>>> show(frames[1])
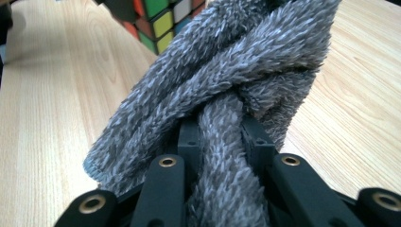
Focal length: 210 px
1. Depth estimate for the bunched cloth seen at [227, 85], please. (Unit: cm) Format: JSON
{"answer_cm": 8.2}
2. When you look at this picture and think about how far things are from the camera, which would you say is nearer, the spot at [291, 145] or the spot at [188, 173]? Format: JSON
{"answer": "spot at [188, 173]"}
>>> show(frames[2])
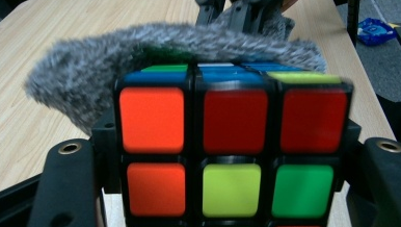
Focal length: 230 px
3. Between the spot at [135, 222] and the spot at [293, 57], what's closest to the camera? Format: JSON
{"answer": "spot at [135, 222]"}
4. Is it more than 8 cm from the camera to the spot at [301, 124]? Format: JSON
{"answer": false}
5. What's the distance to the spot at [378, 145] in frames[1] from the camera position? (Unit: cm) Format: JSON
{"answer_cm": 19.0}
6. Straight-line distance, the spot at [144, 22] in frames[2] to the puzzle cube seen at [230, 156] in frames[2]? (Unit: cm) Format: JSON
{"answer_cm": 35.0}
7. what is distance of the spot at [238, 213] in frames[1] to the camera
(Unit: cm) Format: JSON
{"answer_cm": 6.2}
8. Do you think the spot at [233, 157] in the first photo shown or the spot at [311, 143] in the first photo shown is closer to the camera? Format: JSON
{"answer": "spot at [233, 157] in the first photo shown"}
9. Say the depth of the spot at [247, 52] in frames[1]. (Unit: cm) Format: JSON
{"answer_cm": 7.9}
